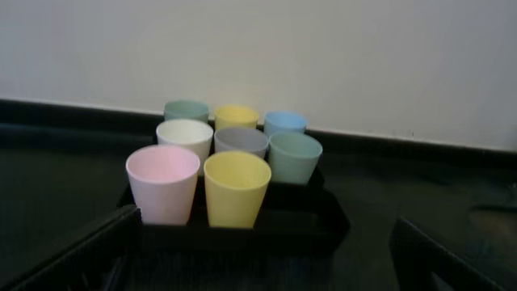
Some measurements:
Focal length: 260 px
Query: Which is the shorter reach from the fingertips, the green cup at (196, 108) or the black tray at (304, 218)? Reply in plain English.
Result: That's the black tray.
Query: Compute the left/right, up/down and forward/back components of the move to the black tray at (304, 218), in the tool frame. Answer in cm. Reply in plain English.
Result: Move the gripper 5.6 cm right, 17.4 cm down and 20.9 cm forward.
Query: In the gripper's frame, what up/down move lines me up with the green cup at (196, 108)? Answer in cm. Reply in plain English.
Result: The up/down offset of the green cup at (196, 108) from the tool axis, in gripper coordinates, is 7.3 cm down.
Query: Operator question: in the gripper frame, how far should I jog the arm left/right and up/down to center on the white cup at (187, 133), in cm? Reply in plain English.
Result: To center the white cup at (187, 133) on the tool axis, the gripper moves 11.2 cm left and 8.0 cm down.
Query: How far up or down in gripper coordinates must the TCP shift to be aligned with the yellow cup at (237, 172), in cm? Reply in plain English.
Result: You'd move 9.6 cm down.
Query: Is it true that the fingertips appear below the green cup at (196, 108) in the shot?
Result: Yes.
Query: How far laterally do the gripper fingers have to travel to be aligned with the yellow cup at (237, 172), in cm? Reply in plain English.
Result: Best guess: 3.1 cm left.
